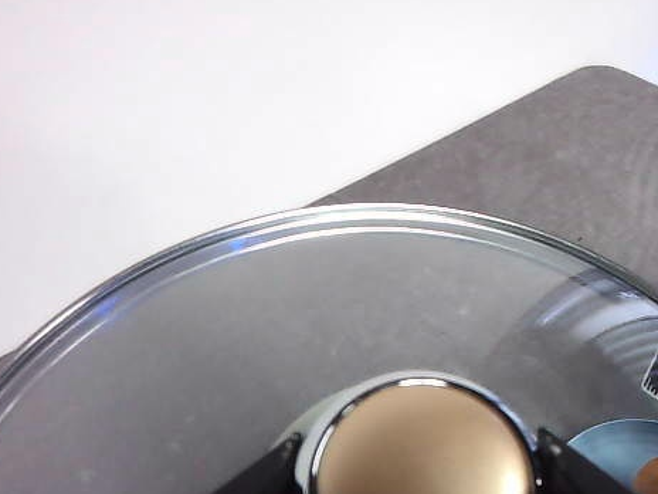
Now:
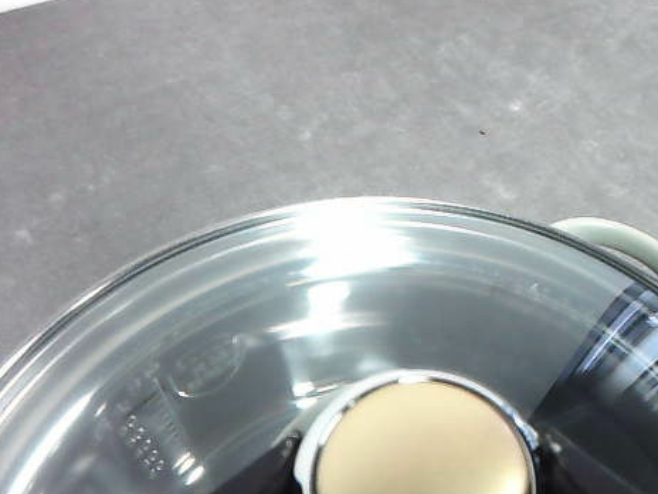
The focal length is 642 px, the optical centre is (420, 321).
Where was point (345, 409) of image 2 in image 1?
moved
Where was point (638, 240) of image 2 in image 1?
hidden
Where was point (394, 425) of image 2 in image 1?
moved
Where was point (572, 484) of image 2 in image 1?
on the gripper
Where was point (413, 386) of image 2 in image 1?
moved
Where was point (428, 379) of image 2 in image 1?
moved
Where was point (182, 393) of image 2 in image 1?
out of view
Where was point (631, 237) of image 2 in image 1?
hidden
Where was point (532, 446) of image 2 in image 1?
on the gripper
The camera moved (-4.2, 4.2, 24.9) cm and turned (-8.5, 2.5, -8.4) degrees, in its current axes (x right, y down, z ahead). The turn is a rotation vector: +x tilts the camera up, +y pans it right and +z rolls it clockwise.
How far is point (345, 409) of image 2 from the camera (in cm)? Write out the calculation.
Same point in image 1: it moved, so can't triangulate
Depth ≈ 11.1 cm
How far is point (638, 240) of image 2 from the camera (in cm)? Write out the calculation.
Same point in image 1: hidden, so can't triangulate
Depth ≈ 24.2 cm
